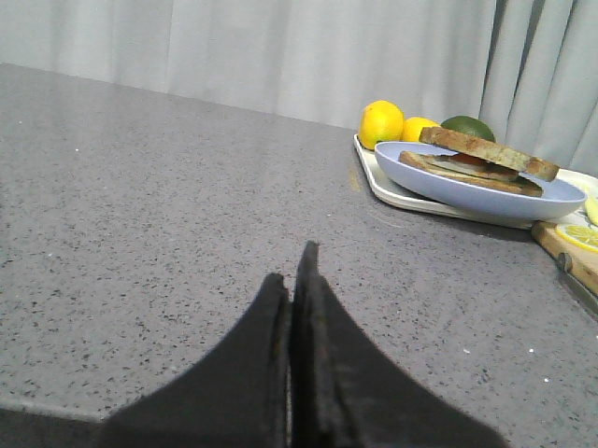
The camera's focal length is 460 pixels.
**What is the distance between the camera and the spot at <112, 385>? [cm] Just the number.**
19.8

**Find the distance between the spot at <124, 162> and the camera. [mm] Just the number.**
446

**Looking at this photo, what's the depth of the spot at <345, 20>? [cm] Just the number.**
72.0

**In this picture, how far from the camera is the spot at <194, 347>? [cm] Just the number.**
22.9

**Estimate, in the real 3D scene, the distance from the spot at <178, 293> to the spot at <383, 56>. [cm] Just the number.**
59.3

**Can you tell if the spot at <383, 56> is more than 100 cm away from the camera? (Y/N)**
N

